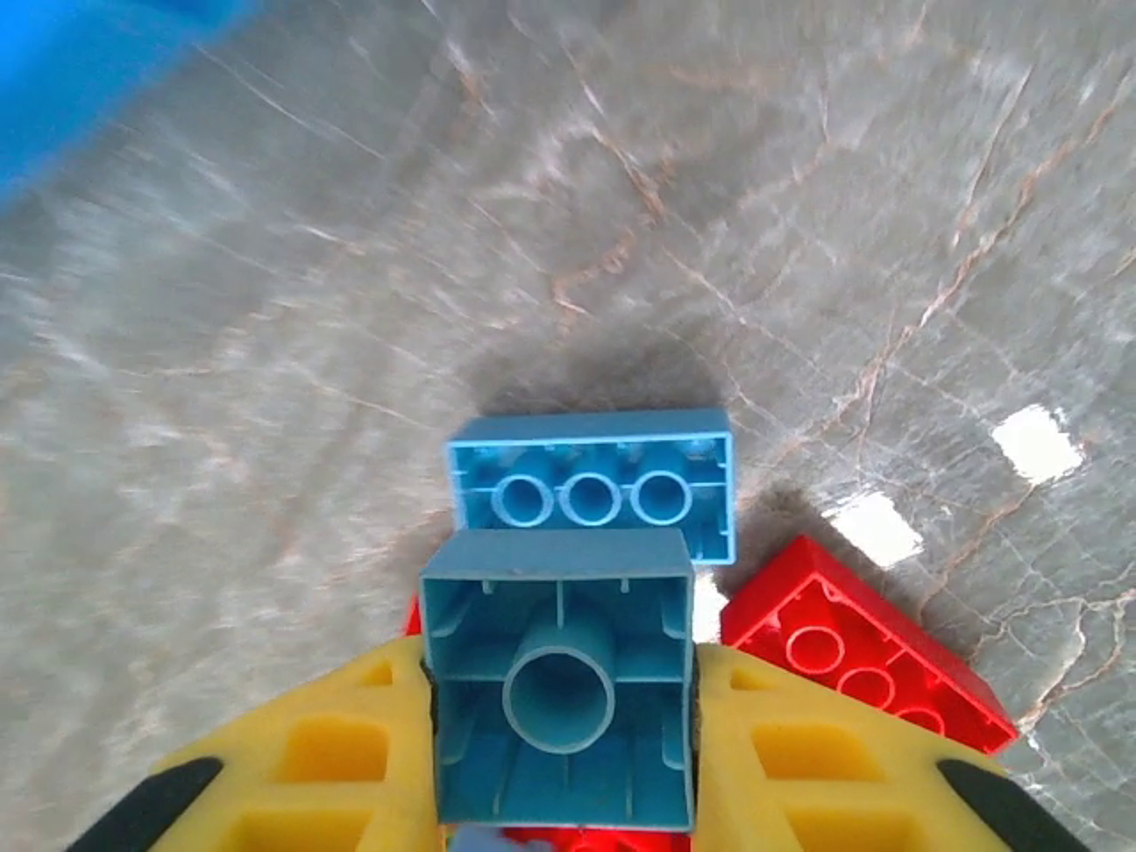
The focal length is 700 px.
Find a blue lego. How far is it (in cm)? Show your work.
Position in the image: (622, 469)
Edge pixels: (453, 486), (733, 486)
Apparent size = 733 − 453 = 280 px
True size ≈ 6.3 cm
Distance from the camera = focal length × true size ÷ apparent size = 700 × 6.3 ÷ 280 = 15.8 cm
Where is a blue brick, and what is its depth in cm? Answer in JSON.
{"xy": [73, 54], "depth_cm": 12.3}
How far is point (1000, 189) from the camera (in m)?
0.147
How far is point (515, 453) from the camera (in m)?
0.163
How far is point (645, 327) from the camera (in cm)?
16.7
